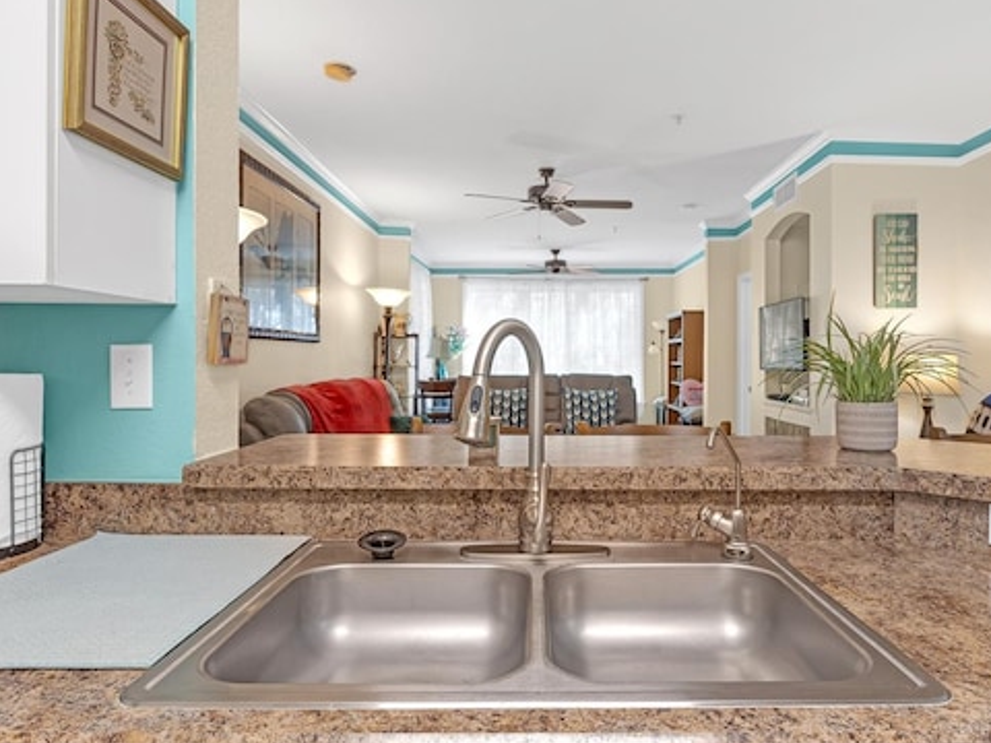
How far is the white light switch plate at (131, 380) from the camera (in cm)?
119.7
